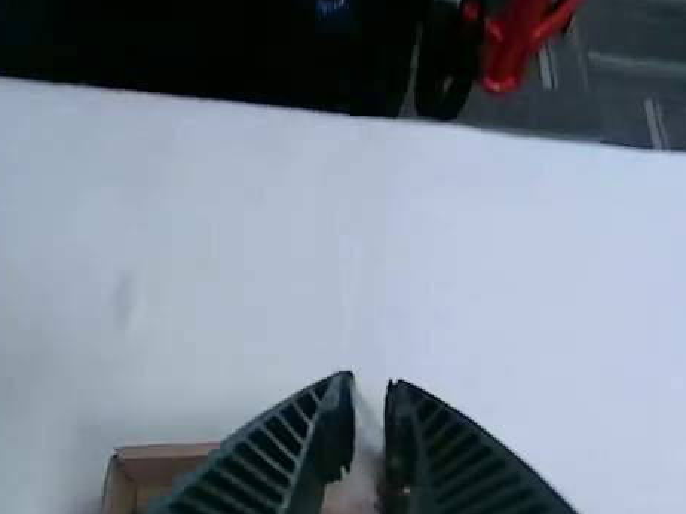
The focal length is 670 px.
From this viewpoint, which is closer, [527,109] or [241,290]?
[241,290]

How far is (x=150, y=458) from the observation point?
25.9 centimetres

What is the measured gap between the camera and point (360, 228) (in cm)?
36.3

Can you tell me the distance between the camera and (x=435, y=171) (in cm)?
38.3

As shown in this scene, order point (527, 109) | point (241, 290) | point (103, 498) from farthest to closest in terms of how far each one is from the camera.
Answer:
point (527, 109), point (241, 290), point (103, 498)

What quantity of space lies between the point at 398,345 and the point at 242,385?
3.10 inches

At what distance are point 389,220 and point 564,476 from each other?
0.523 feet

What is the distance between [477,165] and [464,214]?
0.034 metres

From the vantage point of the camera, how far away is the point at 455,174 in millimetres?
383

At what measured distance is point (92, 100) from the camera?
1.250ft

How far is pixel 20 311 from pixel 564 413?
26.8 centimetres

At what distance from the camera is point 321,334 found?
0.335 m

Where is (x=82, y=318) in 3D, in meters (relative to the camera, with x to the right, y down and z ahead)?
(-0.122, 0.029, 0.329)

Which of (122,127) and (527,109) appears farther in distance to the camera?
(527,109)

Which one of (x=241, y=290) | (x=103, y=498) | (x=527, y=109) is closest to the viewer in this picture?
(x=103, y=498)

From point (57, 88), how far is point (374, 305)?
0.210 m

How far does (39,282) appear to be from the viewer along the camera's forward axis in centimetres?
33.4

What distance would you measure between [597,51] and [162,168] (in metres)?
1.282

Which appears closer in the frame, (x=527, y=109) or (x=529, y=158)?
(x=529, y=158)

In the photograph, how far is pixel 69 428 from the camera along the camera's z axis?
0.307m

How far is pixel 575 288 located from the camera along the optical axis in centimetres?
36.1

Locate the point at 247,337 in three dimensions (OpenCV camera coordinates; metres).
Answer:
(-0.047, 0.040, 0.331)

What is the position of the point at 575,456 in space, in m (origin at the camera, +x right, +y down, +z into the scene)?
(0.115, 0.099, 0.320)
